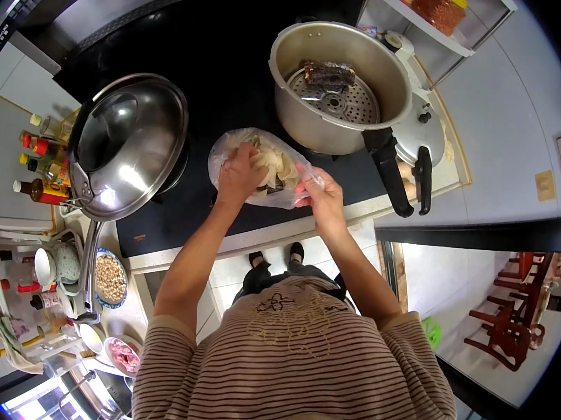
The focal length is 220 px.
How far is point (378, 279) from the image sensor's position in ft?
1.03

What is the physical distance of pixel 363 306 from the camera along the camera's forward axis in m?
0.33

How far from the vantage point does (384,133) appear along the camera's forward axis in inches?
11.70

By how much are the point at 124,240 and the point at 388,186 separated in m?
0.61

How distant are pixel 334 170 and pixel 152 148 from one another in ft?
1.33

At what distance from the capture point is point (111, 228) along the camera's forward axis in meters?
0.49

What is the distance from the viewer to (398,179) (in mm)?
300

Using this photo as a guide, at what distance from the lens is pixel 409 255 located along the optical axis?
124.1 centimetres

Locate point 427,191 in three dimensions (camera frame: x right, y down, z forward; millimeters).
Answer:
(404, -47, 489)

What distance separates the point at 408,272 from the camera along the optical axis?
1.24 metres

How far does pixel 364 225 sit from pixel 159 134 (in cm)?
124.3

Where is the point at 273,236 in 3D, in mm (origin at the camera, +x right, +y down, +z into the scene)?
(-17, 61, 500)

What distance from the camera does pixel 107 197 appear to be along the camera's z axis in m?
0.32

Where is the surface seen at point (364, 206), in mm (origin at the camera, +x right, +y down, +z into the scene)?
(212, -8, 515)

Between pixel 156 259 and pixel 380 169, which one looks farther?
pixel 156 259

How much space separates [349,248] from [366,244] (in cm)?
109.3

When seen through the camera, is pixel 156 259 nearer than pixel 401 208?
No

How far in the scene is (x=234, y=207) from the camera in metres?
0.36

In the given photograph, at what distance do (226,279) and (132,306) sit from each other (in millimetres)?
789

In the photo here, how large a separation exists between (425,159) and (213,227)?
1.850ft
